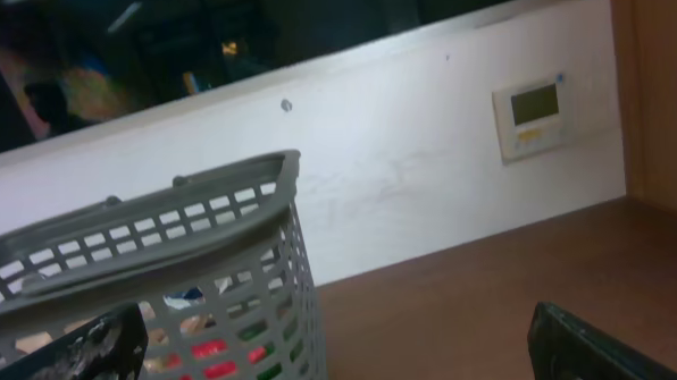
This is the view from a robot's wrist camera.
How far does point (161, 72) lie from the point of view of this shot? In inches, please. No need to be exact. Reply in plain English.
In this image, the depth of point (161, 72) is roughly 25 in.

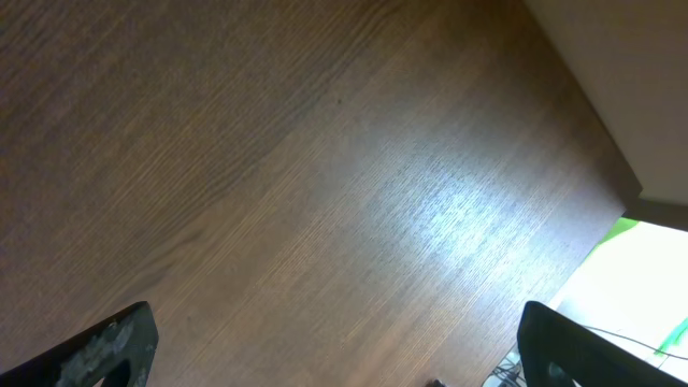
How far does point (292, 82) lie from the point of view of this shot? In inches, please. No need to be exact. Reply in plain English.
In this image, the depth of point (292, 82) is roughly 12 in.

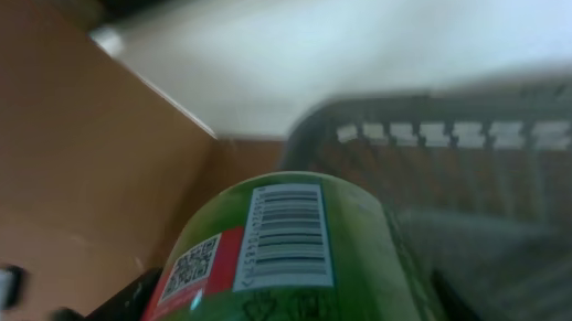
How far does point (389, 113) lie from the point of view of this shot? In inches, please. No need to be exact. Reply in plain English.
In this image, the depth of point (389, 113) is roughly 15 in.

